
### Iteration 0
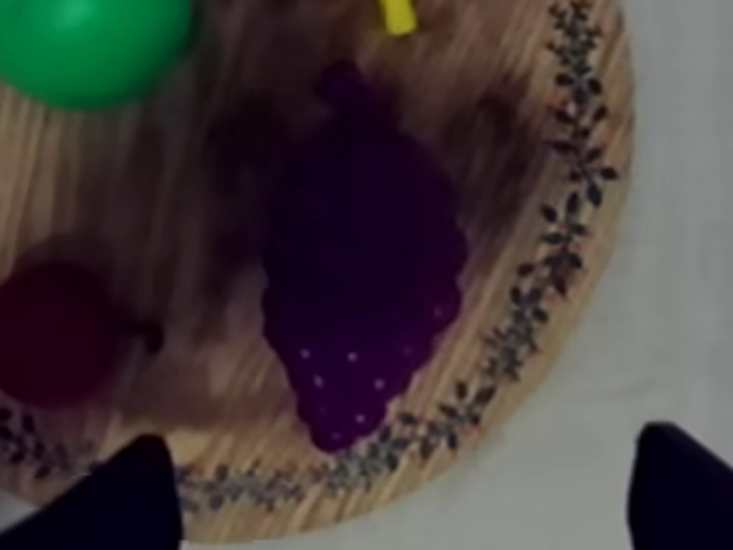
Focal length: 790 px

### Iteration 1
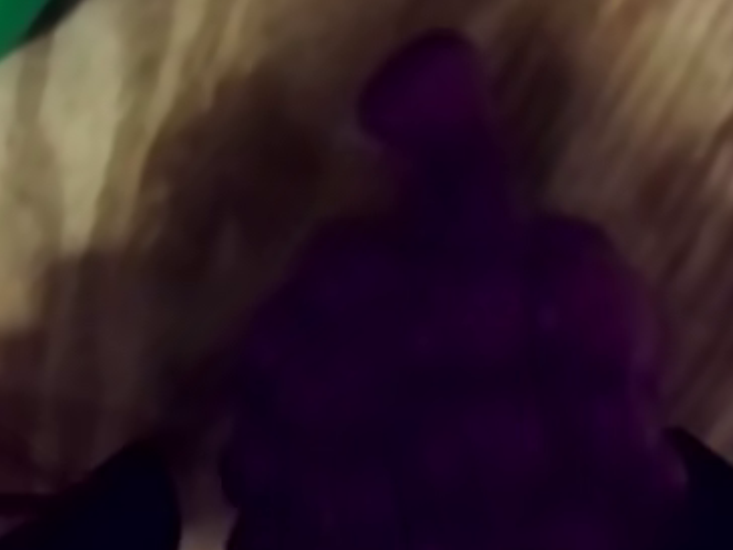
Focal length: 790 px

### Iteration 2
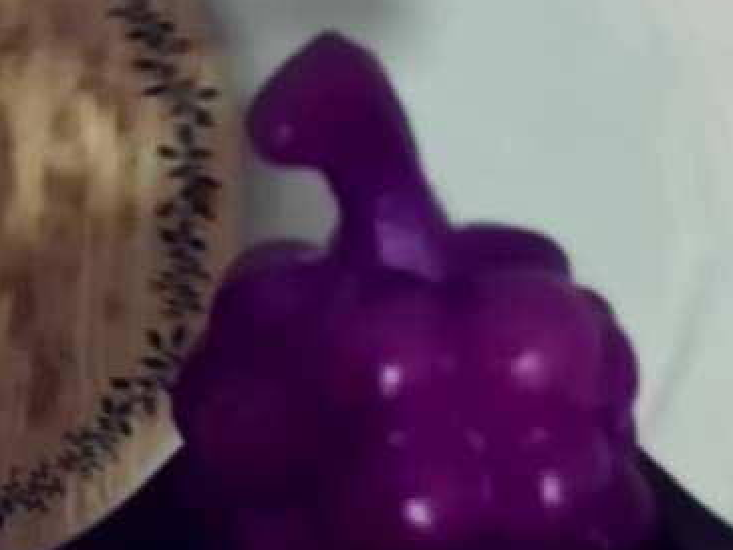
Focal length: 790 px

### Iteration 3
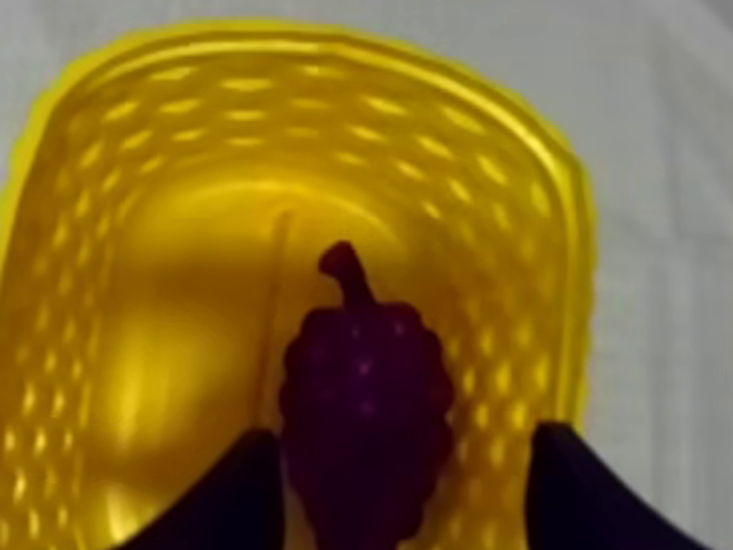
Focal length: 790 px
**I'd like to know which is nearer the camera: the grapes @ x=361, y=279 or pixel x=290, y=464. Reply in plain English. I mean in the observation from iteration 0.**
Of the two, the grapes @ x=361, y=279 and pixel x=290, y=464, the one nearest the camera is the grapes @ x=361, y=279.

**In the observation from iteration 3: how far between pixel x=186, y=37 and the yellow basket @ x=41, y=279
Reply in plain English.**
Measured in 3D, the distance from pixel x=186, y=37 to the yellow basket @ x=41, y=279 is 9.0cm.

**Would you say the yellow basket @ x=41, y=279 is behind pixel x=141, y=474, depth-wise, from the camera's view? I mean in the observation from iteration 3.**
No

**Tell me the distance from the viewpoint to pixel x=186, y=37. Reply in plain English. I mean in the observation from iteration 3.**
Seen from the camera, pixel x=186, y=37 lies at a depth of 22.6cm.

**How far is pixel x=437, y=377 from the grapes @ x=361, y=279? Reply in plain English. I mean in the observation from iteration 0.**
The 3D distance between pixel x=437, y=377 and the grapes @ x=361, y=279 comes to 7.2cm.

